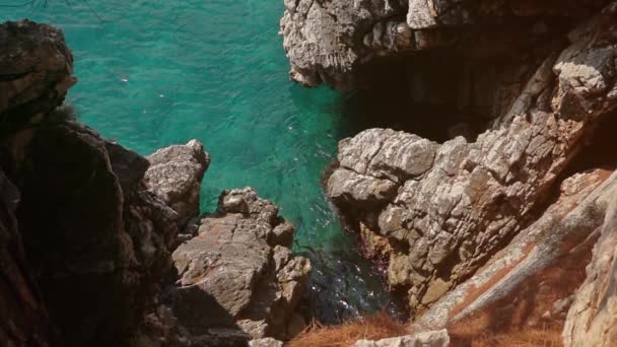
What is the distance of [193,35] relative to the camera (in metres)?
31.2

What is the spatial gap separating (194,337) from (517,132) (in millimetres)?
10379

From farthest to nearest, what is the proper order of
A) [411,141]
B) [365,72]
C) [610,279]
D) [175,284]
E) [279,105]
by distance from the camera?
[279,105] → [365,72] → [411,141] → [175,284] → [610,279]

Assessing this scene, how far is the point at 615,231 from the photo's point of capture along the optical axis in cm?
904

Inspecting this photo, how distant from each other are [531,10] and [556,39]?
1611 millimetres

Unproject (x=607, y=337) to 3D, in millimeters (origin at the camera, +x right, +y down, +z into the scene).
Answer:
(3629, 1990, 7168)

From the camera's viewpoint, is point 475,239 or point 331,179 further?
point 331,179

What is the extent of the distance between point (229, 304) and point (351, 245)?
24.0ft

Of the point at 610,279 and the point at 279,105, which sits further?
the point at 279,105

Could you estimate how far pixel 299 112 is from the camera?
27.0m

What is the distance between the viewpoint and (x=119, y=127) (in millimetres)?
27516

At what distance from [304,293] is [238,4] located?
64.9ft

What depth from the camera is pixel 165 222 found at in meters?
10.8

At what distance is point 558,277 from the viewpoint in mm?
11648

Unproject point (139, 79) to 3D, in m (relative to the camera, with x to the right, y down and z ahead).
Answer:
(-8.48, -4.71, 29.61)

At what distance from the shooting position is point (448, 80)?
22484 millimetres

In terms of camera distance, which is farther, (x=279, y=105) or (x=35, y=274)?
(x=279, y=105)

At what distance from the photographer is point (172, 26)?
3170 cm

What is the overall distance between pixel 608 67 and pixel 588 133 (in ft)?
7.18

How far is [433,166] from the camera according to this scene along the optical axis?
1798 centimetres

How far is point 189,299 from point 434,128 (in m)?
12.5

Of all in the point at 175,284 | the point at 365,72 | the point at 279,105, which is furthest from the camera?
the point at 279,105

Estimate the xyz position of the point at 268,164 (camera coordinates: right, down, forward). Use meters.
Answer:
(-1.70, -0.37, 25.05)
